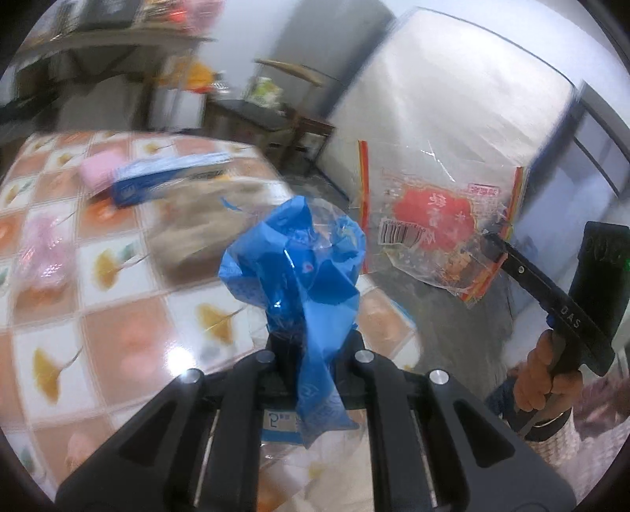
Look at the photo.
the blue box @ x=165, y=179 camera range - 28.3 cm
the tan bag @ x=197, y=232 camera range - 22.4 cm
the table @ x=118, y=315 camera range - 16.8 cm
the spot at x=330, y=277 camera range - 8.0 cm
